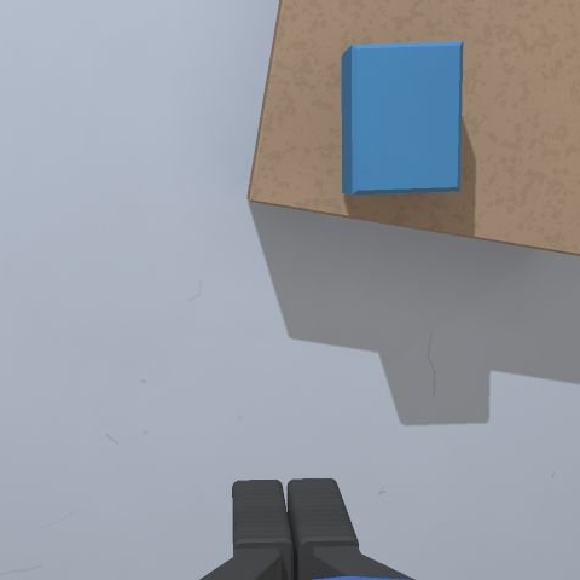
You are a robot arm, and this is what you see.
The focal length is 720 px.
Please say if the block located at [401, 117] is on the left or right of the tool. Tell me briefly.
right

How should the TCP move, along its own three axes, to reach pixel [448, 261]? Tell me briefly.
Looks like 77 mm right, 37 mm up and 150 mm forward.

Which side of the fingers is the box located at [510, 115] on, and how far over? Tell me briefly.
85 mm right, approximately.

